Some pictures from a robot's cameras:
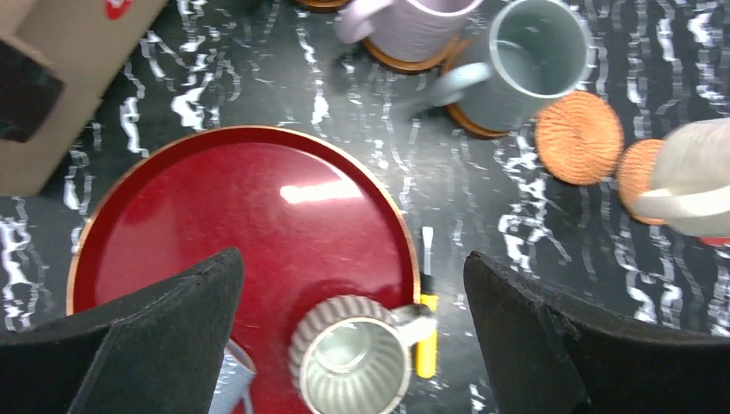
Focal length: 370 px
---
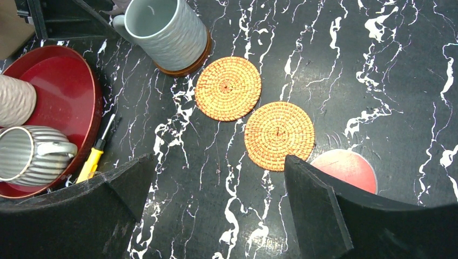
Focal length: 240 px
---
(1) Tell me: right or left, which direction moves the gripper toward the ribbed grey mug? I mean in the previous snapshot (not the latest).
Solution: right
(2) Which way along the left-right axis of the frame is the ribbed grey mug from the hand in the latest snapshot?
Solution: left
